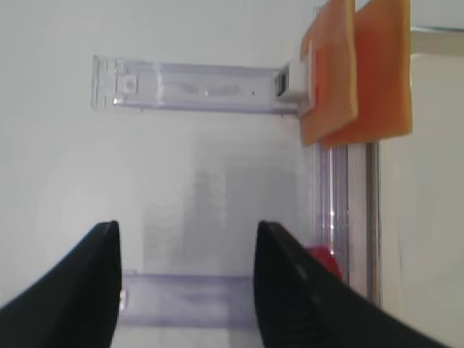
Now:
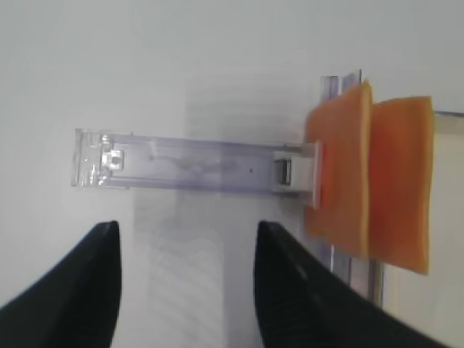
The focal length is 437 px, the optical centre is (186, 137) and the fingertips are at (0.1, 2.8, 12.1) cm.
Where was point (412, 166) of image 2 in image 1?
[393, 45]
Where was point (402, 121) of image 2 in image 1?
[383, 9]
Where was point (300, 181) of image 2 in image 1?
[297, 83]
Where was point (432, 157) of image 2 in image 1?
[409, 33]
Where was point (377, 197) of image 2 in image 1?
[365, 84]
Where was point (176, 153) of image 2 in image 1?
[185, 78]
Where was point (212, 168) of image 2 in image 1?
[217, 91]
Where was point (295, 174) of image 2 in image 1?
[292, 79]
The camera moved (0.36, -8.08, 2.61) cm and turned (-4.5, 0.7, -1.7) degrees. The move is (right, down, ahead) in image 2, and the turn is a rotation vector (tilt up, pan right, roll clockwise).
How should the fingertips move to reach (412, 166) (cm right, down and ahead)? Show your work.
Same point in image 1: (393, 45)
Lens distortion: small
Without the rotation = (393, 45) rotated by (4.5, -0.7, 1.7) degrees = (394, 15)
Disparity in y = 15 - 166 = -151 px
Pixels from centre = 15 - 137 = -122 px
Depth = (focal length * move down - pixels from centre * move ahead) / disparity = (437 * (-8.08) - (-122) * 2.61) / (-151) = (-3530.96 - (-318.42)) / (-151) = -3212.54 / (-151) = 21.3 cm
Right of the camera = (x - centre x) * depth / focal length = (412 - 186) * 21.3 / 437 = 11.0 cm
Down from the camera = (y - centre y) * depth / focal length = (166 - 137) * 21.3 / 437 = 1.4 cm
From the fingertips = (right, down, depth) - fingertips = (11.0, 1.4, 21.3) - (0.1, 2.8, 12.1) = (10.9, -1.4, 9.2) cm
Between the fingers? no
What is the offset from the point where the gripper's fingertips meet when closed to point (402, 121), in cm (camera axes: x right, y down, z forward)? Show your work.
Same point in image 1: (383, 9)
Lens distortion: small
Without the rotation = (383, 9) rotated by (4.5, -0.7, 1.7) degrees = (386, -22)
Disparity in y = -22 - 121 = -143 px
Pixels from centre = -22 - 137 = -159 px
Depth = (focal length * move down - pixels from centre * move ahead) / disparity = (437 * (-8.08) - (-159) * 2.61) / (-143) = (-3530.96 - (-414.99)) / (-143) = -3115.97 / (-143) = 21.8 cm
Right of the camera = (x - centre x) * depth / focal length = (402 - 186) * 21.8 / 437 = 10.8 cm
Down from the camera = (y - centre y) * depth / focal length = (121 - 137) * 21.8 / 437 = -0.8 cm
From the fingertips = (right, down, depth) - fingertips = (10.8, -0.8, 21.8) - (0.1, 2.8, 12.1) = (10.7, -3.6, 9.7) cm
Between the fingers? no
